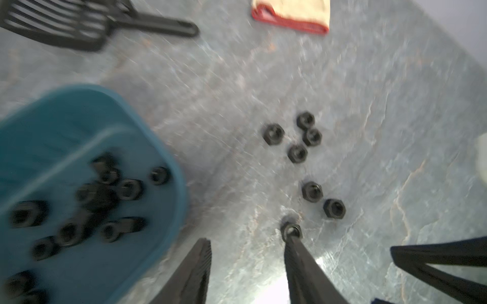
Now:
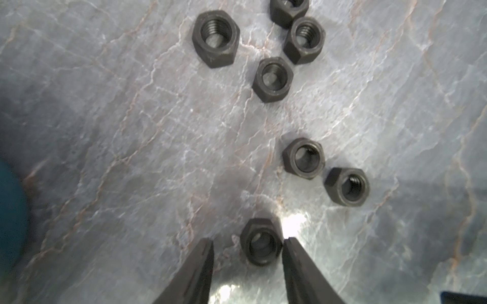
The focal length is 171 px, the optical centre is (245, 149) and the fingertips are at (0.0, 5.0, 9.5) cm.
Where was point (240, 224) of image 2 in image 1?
[280, 223]
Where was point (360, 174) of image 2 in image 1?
[340, 202]
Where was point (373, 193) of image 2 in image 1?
[349, 215]
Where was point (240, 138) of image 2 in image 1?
[281, 179]
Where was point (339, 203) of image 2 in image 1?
[331, 217]
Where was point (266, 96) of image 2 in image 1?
[294, 160]
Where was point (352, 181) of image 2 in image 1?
[337, 206]
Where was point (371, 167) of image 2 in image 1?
[348, 201]
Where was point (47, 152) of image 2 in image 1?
[194, 176]
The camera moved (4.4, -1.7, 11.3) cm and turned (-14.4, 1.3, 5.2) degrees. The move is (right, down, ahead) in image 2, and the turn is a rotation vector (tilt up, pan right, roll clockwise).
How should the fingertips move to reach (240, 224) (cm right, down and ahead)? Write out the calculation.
In image 1: (280, 223)
Lens distortion: small
With the camera's turn undone = (280, 223) rotated by (14.4, -1.3, -5.2) degrees = (278, 173)
Parallax in y = 173 − 224 = -51 px
Pixels from centre = 173 − 149 = 24 px
Depth = (focal length × move down − pixels from centre × move ahead) / parallax = (171 × (-1.7) − 24 × 11.3) / (-51) = (-290.7 − 271.2) / (-51) = -561.9 / (-51) = 11.0 cm
Right of the camera ≈ -0.3 cm
Down from the camera ≈ 4.5 cm
From the fingertips = (right, down, depth) − fingertips = (-0.3, 4.5, 11.0) − (0.0, 5.0, 9.5) = (-0.3, -0.5, 1.5) cm
Would closing now pinch that exact spot? no
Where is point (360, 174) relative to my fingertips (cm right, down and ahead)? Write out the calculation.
In image 1: (340, 202)
Lens distortion: small
With the camera's turn undone = (340, 202) rotated by (14.4, -1.3, -5.2) degrees = (334, 149)
Parallax in x = 334 − 360 = -26 px
Pixels from centre = 334 − 245 = 89 px
Depth = (focal length × move right − pixels from centre × move ahead) / parallax = (171 × 4.4 − 89 × 11.3) / (-26) = (752.4 − 1005.7) / (-26) = -253.3 / (-26) = 9.7 cm
Right of the camera = (x − centre x) × depth / focal length = (360 − 245) × 9.7 / 171 = 6.5 cm
Down from the camera = (y − centre y) × depth / focal length = (174 − 149) × 9.7 / 171 = 1.4 cm
From the fingertips = (right, down, depth) − fingertips = (6.5, 1.4, 9.7) − (0.0, 5.0, 9.5) = (6.5, -3.6, 0.2) cm
Would closing now pinch that exact spot? no
